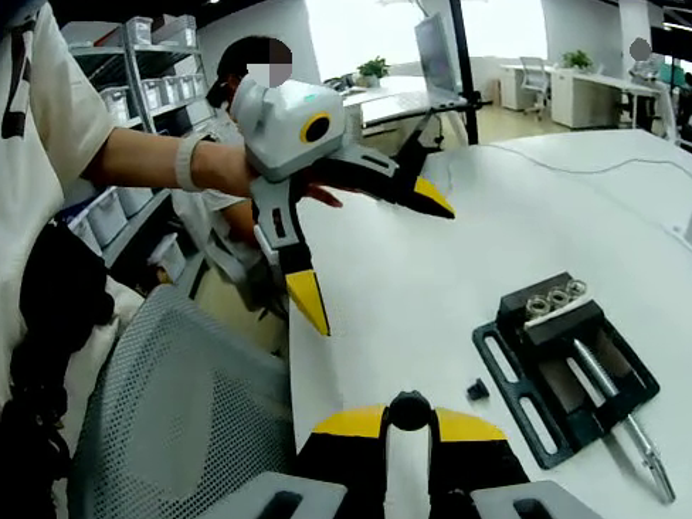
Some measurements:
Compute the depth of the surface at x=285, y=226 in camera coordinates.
The depth is 22.2 cm.
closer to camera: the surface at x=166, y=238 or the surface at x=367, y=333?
The surface at x=367, y=333, it seems.
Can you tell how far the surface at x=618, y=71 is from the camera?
The surface at x=618, y=71 sits about 291.7 cm away.
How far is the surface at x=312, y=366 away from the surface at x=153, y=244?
That's roughly 183.3 cm.
